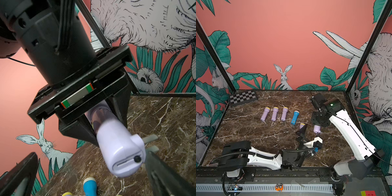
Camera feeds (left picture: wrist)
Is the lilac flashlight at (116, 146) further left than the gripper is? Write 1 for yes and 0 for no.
0
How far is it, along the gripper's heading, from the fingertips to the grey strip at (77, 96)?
Around 19 mm to go.
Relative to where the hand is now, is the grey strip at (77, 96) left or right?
That's left.
